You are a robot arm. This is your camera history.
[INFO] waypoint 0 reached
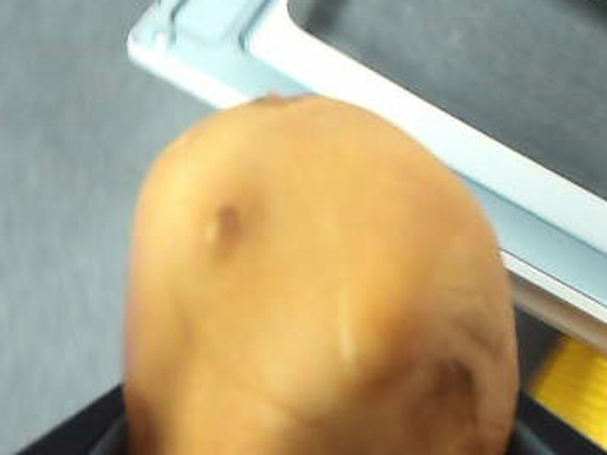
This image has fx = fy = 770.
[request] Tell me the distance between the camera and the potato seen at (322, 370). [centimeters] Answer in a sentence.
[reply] From the viewpoint of this photo, the potato seen at (322, 370) is 8.5 cm away.
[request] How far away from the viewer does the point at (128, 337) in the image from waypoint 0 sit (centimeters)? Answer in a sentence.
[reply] The distance between the camera and the point at (128, 337) in the image from waypoint 0 comes out to 10.4 cm.
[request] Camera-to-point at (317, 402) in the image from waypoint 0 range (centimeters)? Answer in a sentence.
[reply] The camera sees the point at (317, 402) in the image from waypoint 0 at a depth of 8.5 cm.
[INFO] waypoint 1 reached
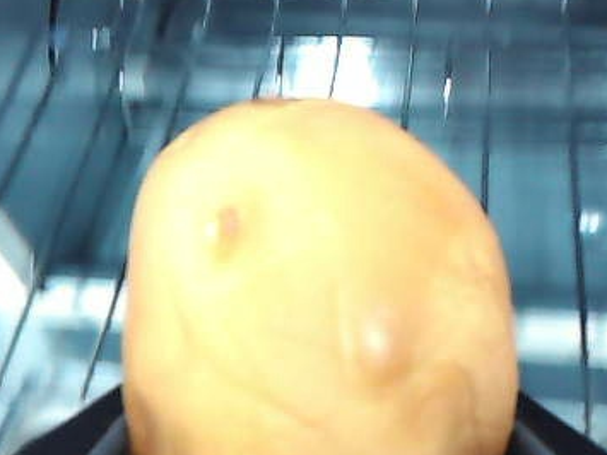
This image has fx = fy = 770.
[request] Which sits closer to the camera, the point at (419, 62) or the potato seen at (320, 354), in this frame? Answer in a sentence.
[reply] In this photo, of the point at (419, 62) and the potato seen at (320, 354), the one closer to the camera is the potato seen at (320, 354).
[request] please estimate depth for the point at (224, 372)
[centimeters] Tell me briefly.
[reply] The point at (224, 372) sits 8.8 cm from the camera.
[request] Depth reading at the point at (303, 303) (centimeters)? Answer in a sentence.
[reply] Measured from the camera, the point at (303, 303) is 8.7 cm away.
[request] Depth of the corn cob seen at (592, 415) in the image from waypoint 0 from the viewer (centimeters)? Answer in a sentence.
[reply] The camera is separated from the corn cob seen at (592, 415) in the image from waypoint 0 by 26.5 cm.
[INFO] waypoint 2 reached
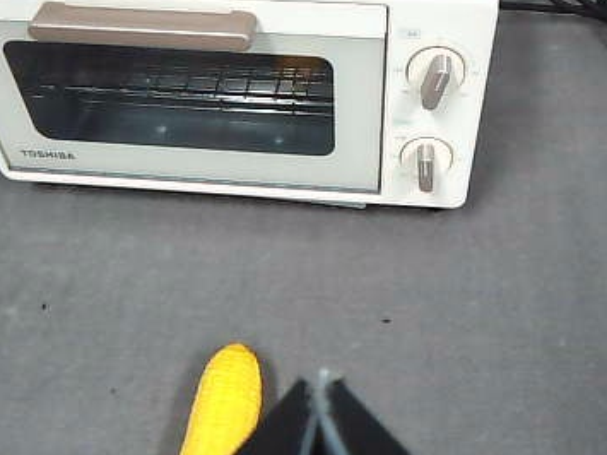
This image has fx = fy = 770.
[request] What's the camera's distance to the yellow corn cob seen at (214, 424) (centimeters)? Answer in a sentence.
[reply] Measured from the camera, the yellow corn cob seen at (214, 424) is 44.9 cm away.
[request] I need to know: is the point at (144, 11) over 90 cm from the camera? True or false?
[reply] False.
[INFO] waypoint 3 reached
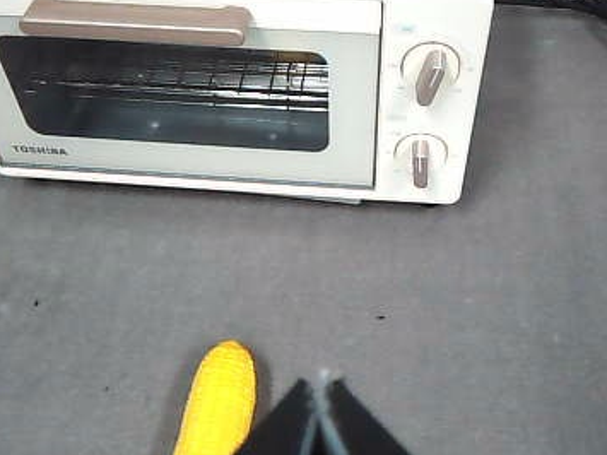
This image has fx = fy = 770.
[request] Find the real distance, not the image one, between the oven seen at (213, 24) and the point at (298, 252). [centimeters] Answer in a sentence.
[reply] The straight-line distance between the oven seen at (213, 24) and the point at (298, 252) is 19.6 cm.
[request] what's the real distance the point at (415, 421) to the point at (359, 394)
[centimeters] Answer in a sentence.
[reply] The distance separating the point at (415, 421) and the point at (359, 394) is roughly 4.1 cm.
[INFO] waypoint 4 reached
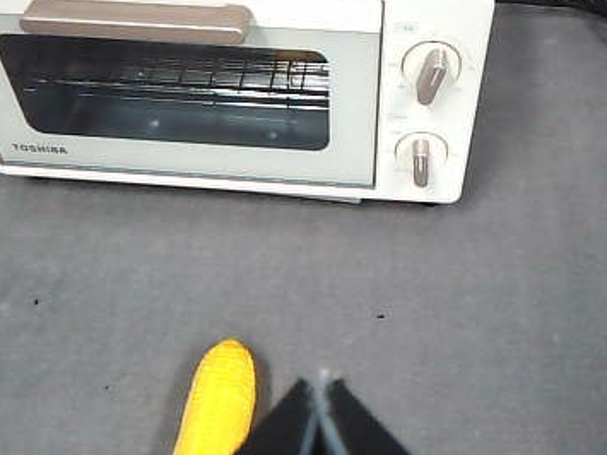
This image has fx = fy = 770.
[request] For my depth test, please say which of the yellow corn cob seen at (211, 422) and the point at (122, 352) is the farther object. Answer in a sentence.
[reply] Of the yellow corn cob seen at (211, 422) and the point at (122, 352), the one sitting further away is the point at (122, 352).
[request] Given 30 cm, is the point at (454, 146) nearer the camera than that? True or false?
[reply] False.
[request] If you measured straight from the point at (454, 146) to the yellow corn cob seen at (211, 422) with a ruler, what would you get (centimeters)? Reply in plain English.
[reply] Straight-line distance, the point at (454, 146) to the yellow corn cob seen at (211, 422): 24.8 cm.
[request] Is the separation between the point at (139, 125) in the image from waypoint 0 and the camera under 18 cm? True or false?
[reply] False.
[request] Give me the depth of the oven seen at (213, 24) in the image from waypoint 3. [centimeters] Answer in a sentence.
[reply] Measured from the camera, the oven seen at (213, 24) in the image from waypoint 3 is 45.6 cm away.
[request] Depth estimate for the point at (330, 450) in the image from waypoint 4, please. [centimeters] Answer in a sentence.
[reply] Along the camera's viewing axis, the point at (330, 450) in the image from waypoint 4 is 10.7 cm out.
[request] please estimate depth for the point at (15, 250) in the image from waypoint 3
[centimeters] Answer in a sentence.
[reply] The distance between the camera and the point at (15, 250) in the image from waypoint 3 comes out to 59.3 cm.
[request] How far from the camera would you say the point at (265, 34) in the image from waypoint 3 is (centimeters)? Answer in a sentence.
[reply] Seen from the camera, the point at (265, 34) in the image from waypoint 3 lies at a depth of 48.1 cm.
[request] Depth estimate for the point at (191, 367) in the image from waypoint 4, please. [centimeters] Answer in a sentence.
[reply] The point at (191, 367) in the image from waypoint 4 is at a depth of 52.1 cm.
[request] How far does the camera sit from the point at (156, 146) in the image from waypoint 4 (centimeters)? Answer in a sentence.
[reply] The picture puts the point at (156, 146) in the image from waypoint 4 at a depth of 57.2 cm.
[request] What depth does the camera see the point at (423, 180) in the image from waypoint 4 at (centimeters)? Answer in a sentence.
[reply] The depth at the point at (423, 180) in the image from waypoint 4 is 54.0 cm.
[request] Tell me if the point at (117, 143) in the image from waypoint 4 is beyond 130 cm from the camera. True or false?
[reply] False.
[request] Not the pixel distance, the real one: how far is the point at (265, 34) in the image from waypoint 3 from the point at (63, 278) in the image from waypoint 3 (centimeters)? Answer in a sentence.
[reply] The straight-line distance between the point at (265, 34) in the image from waypoint 3 and the point at (63, 278) in the image from waypoint 3 is 23.8 cm.
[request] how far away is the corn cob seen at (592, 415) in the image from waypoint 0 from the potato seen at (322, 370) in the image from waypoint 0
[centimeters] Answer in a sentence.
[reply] The 3D distance between the potato seen at (322, 370) in the image from waypoint 0 and the corn cob seen at (592, 415) in the image from waypoint 0 comes to 21.1 cm.
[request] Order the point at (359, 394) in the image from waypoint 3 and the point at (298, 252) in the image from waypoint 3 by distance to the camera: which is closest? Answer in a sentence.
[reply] Comparing the point at (359, 394) in the image from waypoint 3 with the point at (298, 252) in the image from waypoint 3, the nearer to the camera is the point at (359, 394) in the image from waypoint 3.
